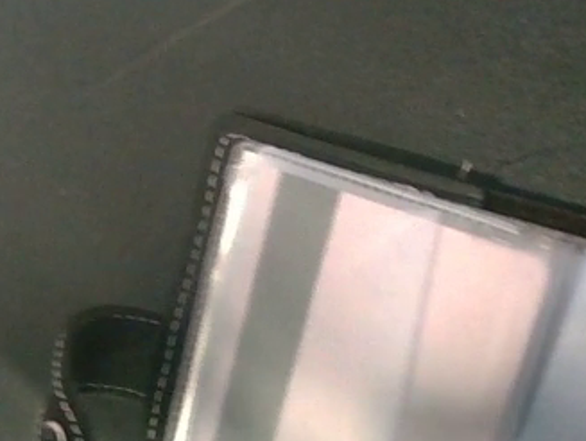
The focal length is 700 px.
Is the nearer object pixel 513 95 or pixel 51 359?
pixel 513 95

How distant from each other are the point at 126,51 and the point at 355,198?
0.071 metres

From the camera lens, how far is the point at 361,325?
11.1 cm

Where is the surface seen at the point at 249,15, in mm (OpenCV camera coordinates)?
(-8, -38, 137)

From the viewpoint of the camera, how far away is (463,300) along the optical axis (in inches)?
3.96

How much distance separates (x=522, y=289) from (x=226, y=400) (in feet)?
0.194

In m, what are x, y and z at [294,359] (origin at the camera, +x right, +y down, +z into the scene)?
(0.000, 0.024, 0.118)

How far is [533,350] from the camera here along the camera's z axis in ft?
0.306

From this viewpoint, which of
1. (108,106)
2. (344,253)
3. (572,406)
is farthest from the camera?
(108,106)

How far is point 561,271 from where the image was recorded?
92 mm

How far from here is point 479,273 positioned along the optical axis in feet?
0.326

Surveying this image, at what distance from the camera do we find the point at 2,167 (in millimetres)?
185

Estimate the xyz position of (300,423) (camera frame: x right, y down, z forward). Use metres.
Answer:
(0.001, 0.035, 0.117)

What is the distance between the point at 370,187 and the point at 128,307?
68 mm

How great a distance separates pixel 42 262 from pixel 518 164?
119 millimetres

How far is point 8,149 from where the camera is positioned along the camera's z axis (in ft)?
0.603

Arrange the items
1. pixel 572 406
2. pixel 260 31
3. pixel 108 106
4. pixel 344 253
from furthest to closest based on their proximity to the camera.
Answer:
pixel 108 106, pixel 260 31, pixel 344 253, pixel 572 406

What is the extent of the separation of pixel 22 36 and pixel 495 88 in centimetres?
12.3

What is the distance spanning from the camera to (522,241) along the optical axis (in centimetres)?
9.6

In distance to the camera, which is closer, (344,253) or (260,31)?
(344,253)

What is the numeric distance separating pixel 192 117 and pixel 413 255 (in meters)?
0.060

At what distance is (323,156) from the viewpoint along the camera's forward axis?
125 mm

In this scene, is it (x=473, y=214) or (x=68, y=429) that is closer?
(x=473, y=214)
